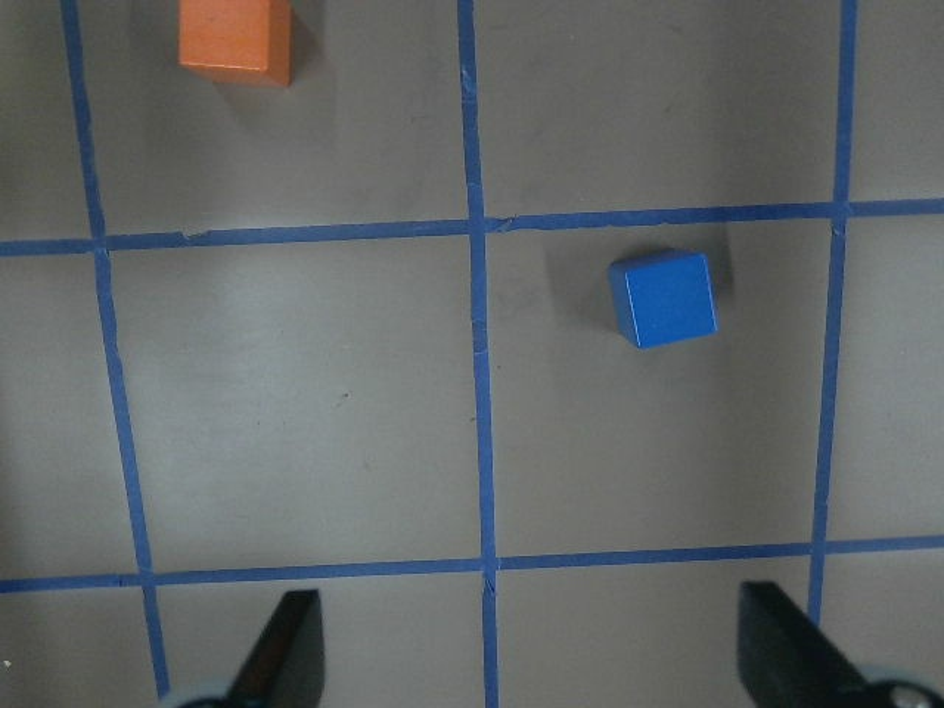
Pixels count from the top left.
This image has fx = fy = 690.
the blue block at (664, 301) width estimate (inches):
2.3
camera-to-blue block at (664, 301) distance (inches):
16.1
